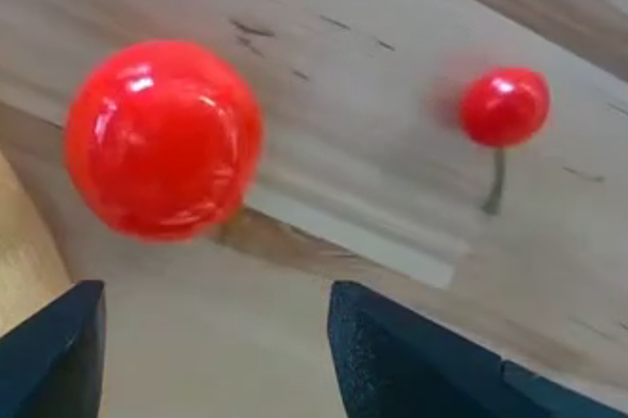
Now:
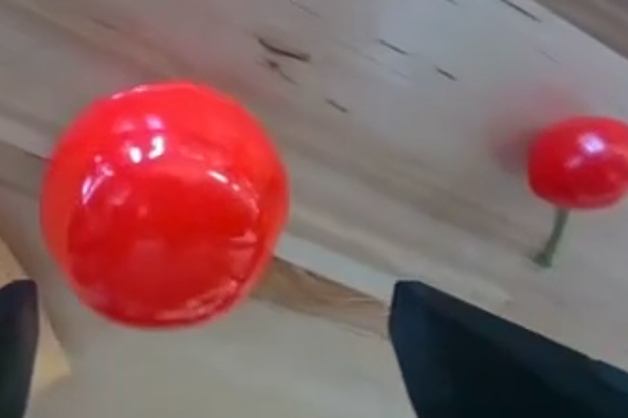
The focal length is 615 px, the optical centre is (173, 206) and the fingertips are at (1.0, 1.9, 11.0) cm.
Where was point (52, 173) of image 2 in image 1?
[71, 121]
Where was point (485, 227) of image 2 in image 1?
[435, 179]
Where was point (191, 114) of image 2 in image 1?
[182, 59]
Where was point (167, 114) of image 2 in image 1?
[162, 60]
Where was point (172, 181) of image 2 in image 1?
[170, 105]
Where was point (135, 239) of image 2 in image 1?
[140, 158]
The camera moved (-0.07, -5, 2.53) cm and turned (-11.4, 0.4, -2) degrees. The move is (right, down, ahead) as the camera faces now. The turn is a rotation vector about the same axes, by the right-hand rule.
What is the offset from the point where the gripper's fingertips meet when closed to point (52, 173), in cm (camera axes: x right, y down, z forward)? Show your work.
In image 1: (71, 121)
Lens distortion: small
Corrected for the turn = (71, 121) rotated by (11.4, -0.4, 2) degrees = (67, -13)
Parallax in y = -13 - 173 = -186 px
Pixels from centre = -13 - 206 = -219 px
Depth = (focal length * move down - pixels from centre * move ahead) / parallax = (615 * (-5) - (-219) * 2.53) / (-186) = (-3075 - (-554.07)) / (-186) = -2520.93 / (-186) = 13.6 cm
Right of the camera = (x - centre x) * depth / focal length = (52 - 173) * 13.6 / 615 = -2.7 cm
Down from the camera = (y - centre y) * depth / focal length = (173 - 206) * 13.6 / 615 = -0.7 cm
Offset = (right, down, depth) - fingertips = (-2.7, -0.7, 13.6) - (1.0, 1.9, 11.0) = (-3.7, -2.6, 2.6) cm
If I closed now, would that point be between the fingertips? no
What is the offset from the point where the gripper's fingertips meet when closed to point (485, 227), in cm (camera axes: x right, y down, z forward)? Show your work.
In image 1: (435, 179)
Lens distortion: small
Corrected for the turn = (435, 179) rotated by (11.4, -0.4, 2) degrees = (440, 63)
Parallax in y = 63 - 227 = -164 px
Pixels from centre = 63 - 206 = -143 px
Depth = (focal length * move down - pixels from centre * move ahead) / parallax = (615 * (-5) - (-143) * 2.53) / (-164) = (-3075 - (-361.79)) / (-164) = -2713.21 / (-164) = 16.5 cm
Right of the camera = (x - centre x) * depth / focal length = (485 - 173) * 16.5 / 615 = 8.4 cm
Down from the camera = (y - centre y) * depth / focal length = (227 - 206) * 16.5 / 615 = 0.6 cm
Offset = (right, down, depth) - fingertips = (8.4, 0.6, 16.5) - (1.0, 1.9, 11.0) = (7.4, -1.3, 5.5) cm
If I closed now, would that point be between the fingertips? no
